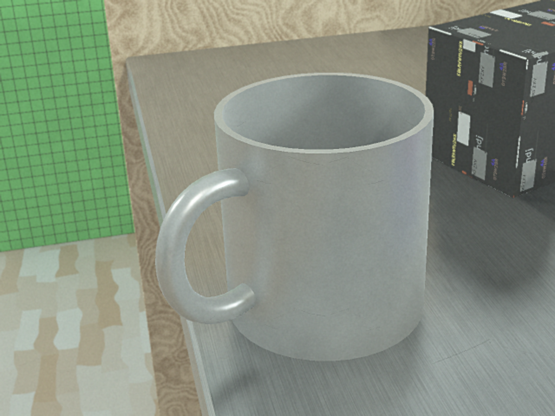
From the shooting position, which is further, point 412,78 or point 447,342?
point 412,78

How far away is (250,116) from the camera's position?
34.3 cm

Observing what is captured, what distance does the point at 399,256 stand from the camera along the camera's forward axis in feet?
1.013

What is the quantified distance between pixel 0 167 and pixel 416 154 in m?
1.550

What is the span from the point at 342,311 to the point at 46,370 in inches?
48.63

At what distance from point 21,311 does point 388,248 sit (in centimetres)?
141.6

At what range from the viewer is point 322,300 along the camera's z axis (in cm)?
30.7

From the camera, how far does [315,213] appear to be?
29.0 centimetres

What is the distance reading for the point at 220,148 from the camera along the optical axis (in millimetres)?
307

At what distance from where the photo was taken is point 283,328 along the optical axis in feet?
1.041

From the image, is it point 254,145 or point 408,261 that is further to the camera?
point 408,261

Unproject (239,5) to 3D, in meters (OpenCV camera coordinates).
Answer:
(-0.029, -0.157, 0.661)

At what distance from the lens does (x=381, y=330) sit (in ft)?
1.046

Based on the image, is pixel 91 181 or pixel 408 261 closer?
pixel 408 261

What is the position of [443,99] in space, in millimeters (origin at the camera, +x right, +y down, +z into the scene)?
(88, -58, 452)

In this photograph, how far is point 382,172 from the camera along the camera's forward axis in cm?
28.8

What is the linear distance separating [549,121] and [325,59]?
0.246 metres
